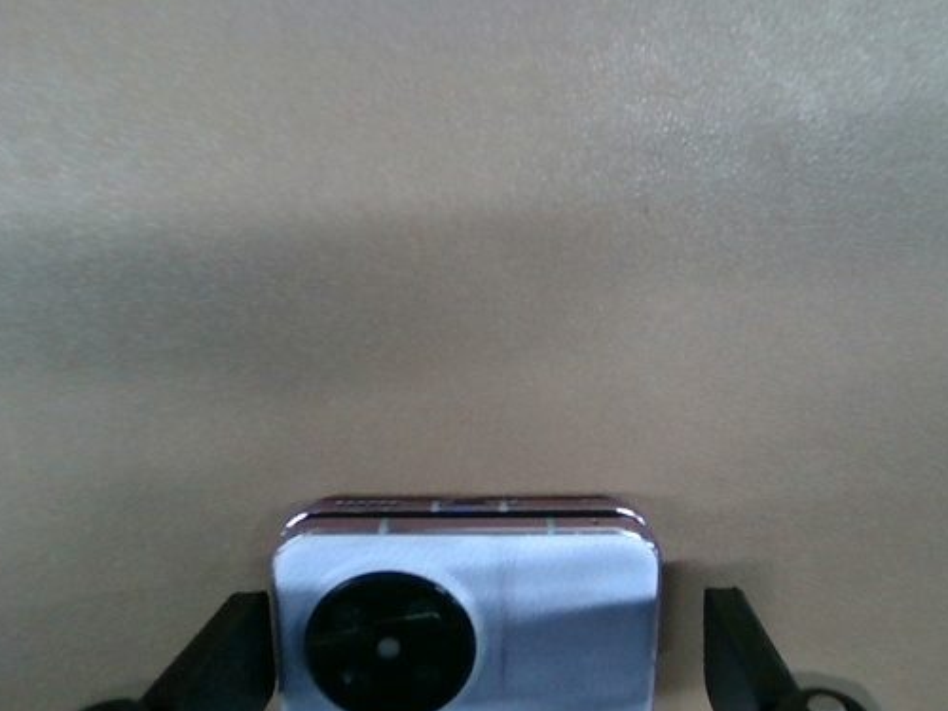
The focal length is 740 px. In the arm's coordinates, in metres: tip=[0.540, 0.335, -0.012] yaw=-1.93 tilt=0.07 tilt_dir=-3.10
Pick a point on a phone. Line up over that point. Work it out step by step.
Phone: pixel (469, 645)
Going straight down, the gripper lands at: (489, 601)
Offset right in the picture ≈ -0.002 m
Offset up in the picture ≈ 0.007 m (as if seen from straight overhead; perspective puts the point's pixel below the landing spot)
Picture right, in the arm's axes = (cos(yaw), sin(yaw)) = (cos(-1.93), sin(-1.93)) = (-0.352, -0.936)
Picture up, in the arm's axes = (-sin(yaw), cos(yaw)) = (0.936, -0.352)
Move = offset right × picture right + offset up × picture up = -0.002 × (-0.352, -0.936) + 0.007 × (0.936, -0.352) = (0.007, -0.001) m
New position = tip + move = (0.540, 0.335) + (0.007, -0.001) = (0.547, 0.334) m
Distance to move = √(0.007² + (-0.001)²) = 0.007 m
Lined up to begin with (within 0.02 m)? 0.007 < 0.02, so yes
